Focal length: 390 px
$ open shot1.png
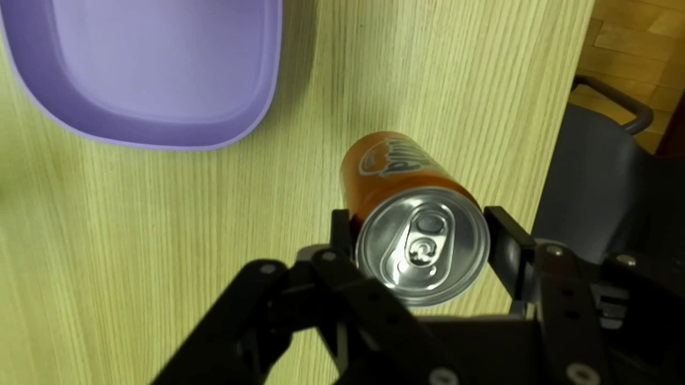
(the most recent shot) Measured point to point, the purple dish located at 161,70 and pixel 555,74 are 0.303 m apart.
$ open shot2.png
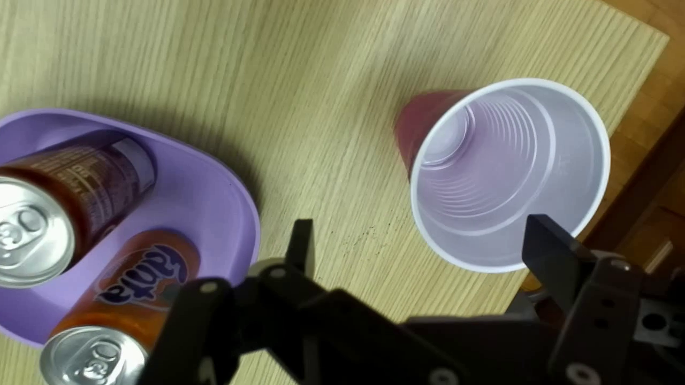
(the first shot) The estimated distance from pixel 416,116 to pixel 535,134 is 0.100 m.
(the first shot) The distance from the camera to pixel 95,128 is 0.288 m.
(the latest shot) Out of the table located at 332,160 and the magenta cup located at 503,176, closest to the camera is the magenta cup.
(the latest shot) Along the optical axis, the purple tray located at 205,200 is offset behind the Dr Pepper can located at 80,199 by 0.105 m.
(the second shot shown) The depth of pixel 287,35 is 0.259 m.
